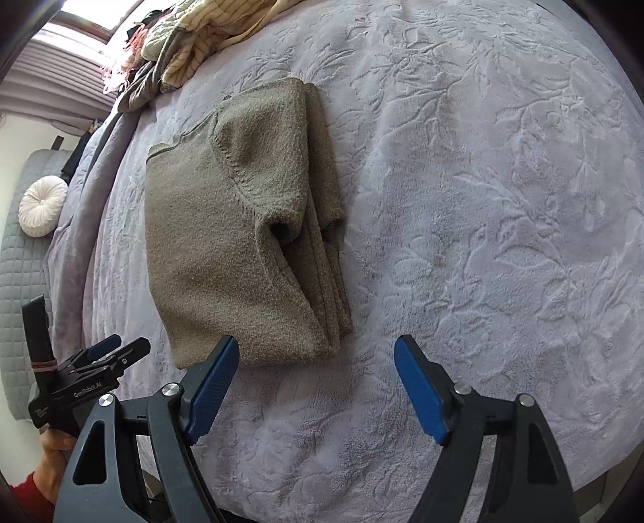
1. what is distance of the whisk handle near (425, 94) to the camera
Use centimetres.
I can't spot any whisk handle.
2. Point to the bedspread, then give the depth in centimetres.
(483, 200), 12.9 cm
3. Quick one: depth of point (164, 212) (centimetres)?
22.5 cm.
